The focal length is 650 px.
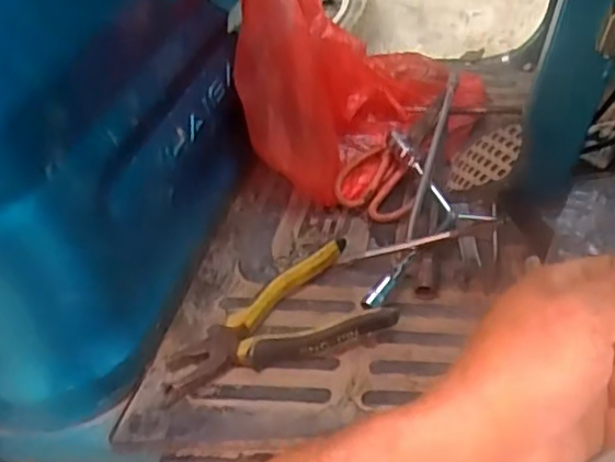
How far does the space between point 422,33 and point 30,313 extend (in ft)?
3.753

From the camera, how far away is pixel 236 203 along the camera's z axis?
746 mm

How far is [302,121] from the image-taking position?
2.158 ft

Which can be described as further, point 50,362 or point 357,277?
point 357,277

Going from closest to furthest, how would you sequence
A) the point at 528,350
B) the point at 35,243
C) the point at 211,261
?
1. the point at 528,350
2. the point at 35,243
3. the point at 211,261

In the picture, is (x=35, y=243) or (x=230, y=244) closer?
(x=35, y=243)

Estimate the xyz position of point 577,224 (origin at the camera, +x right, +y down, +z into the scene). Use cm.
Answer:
(24.3, -0.6, 56.3)

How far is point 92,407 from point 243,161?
1.043 ft

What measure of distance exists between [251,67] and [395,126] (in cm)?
17.9

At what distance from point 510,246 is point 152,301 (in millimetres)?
324

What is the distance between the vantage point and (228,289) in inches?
25.22

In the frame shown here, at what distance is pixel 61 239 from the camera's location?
493 millimetres

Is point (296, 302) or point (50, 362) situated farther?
point (296, 302)

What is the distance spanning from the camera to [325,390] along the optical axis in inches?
20.50

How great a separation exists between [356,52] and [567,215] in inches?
10.22

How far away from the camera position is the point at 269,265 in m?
0.656

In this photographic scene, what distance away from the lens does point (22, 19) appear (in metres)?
0.438

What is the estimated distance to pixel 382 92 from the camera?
757mm

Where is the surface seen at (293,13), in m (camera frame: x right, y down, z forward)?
(-0.010, -0.200, 0.623)

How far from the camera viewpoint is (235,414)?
53.1 centimetres

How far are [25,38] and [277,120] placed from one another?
268 mm

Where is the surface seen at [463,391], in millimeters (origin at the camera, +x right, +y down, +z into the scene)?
(59, 61, 240)

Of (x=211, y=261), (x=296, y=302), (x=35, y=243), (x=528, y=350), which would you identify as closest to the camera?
(x=528, y=350)
